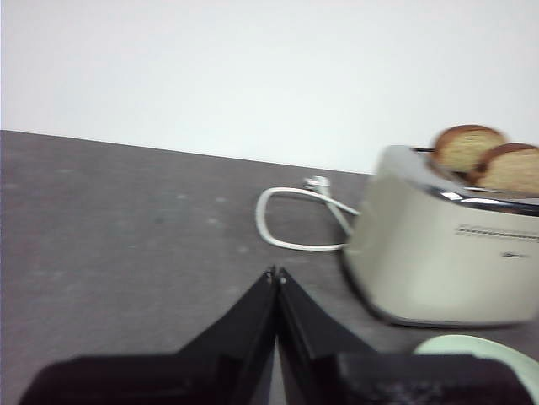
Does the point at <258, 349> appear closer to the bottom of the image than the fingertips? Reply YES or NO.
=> YES.
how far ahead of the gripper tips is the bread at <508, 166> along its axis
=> 277 mm from the fingertips.
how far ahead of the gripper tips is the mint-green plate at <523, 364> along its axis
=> 206 mm from the fingertips.
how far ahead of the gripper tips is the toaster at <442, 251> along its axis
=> 239 mm from the fingertips.
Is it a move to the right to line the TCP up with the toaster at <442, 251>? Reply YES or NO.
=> YES
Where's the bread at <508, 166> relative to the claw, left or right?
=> Right, no doubt.
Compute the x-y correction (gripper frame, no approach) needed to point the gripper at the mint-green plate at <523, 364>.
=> You'd move 264 mm to the right and 233 mm down.
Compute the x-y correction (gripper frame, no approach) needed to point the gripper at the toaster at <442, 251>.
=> To line the gripper up with the toaster at <442, 251> in its own frame, it should move 172 mm to the right and 114 mm down.
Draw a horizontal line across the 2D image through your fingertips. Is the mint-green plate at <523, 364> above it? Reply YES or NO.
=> NO.
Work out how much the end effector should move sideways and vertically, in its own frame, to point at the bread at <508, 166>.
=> The alignment correction needed for the bread at <508, 166> in gripper coordinates is 244 mm to the right and 34 mm down.
